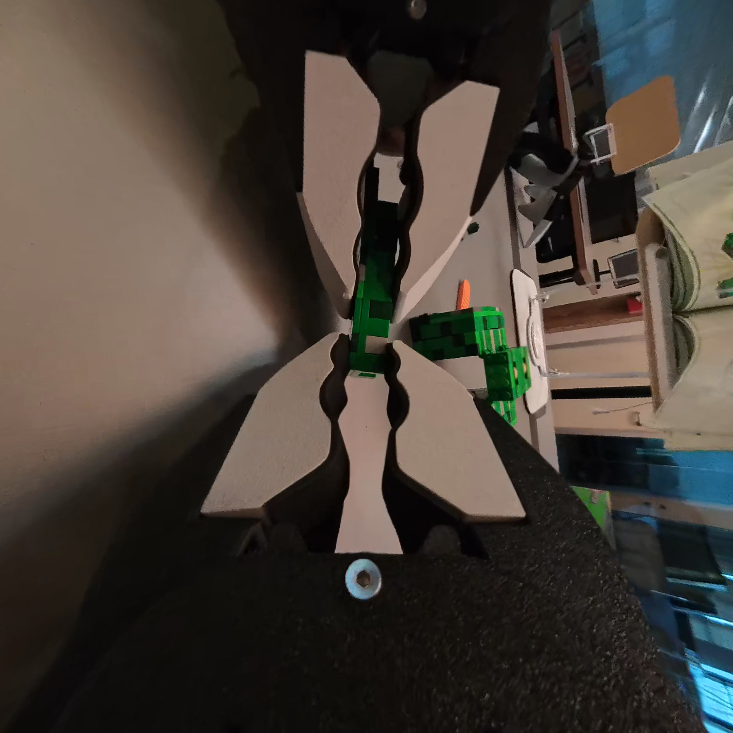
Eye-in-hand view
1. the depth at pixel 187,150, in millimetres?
119mm
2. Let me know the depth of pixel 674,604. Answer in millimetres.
3710mm
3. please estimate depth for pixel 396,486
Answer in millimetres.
70mm
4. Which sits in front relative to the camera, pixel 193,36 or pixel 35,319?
Pixel 35,319
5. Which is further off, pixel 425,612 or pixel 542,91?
Pixel 542,91
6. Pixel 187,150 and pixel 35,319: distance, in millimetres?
81mm
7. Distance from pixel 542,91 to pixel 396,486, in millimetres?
2367mm
